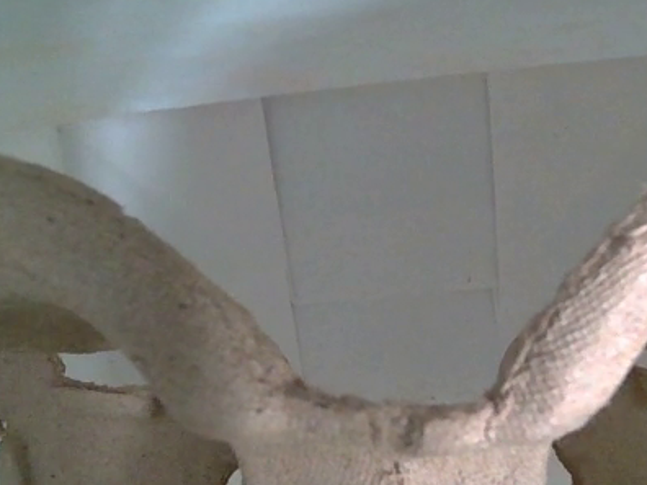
Prompt: distance from camera to the point at column 136, row 106, in mm?
Response: ~216 millimeters

Prompt: Between the point at column 77, row 466 and the point at column 463, row 446, how far is it, in mm?
Response: ~62 millimeters

Prompt: how much further is the point at column 77, row 466 than the point at column 463, row 446 from the cam
Measure in mm.
Response: ~37 millimeters

Prompt: how far away is the point at column 373, row 147 from the camera in this shot
Measure in mm.
Response: ~208 millimeters

Prompt: Please tell me whether the point at column 388, row 472 or the point at column 280, row 201 is farther from the camera.
Response: The point at column 280, row 201

Prompt: Work out how far the point at column 373, row 147 is from the point at column 504, row 391. Measure in mm.
Response: ~155 millimeters

Prompt: At what distance from the camera does the point at column 504, row 391 appear, in mm?
Response: ~59 millimeters

